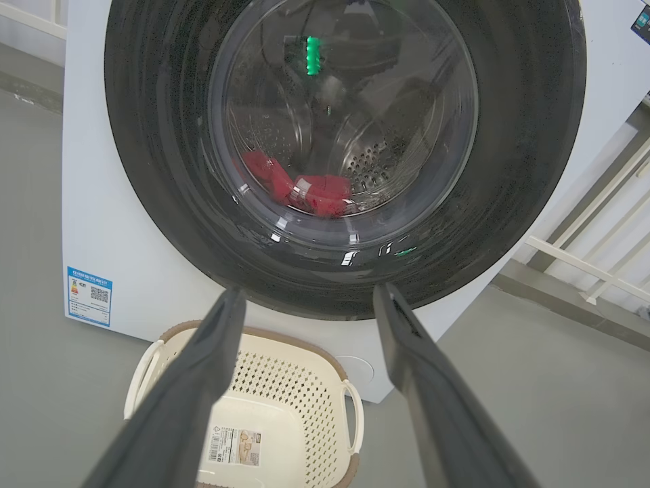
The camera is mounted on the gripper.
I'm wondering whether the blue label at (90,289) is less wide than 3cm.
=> nope
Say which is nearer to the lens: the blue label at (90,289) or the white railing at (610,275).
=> the blue label
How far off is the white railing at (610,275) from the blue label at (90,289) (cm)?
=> 175.7cm
